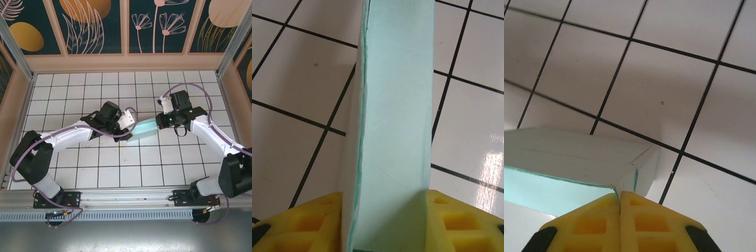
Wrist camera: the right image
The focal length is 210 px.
- Depth estimate for the tiles at (683,78), please. (Unit: mm) Roughly is fine.
- 220 mm.
- Distance and direction, both horizontal and vertical, from the gripper's aim to the tiles at (683,78)? (Unit: mm) Roughly is fine.
- Right 70 mm and up 21 mm.
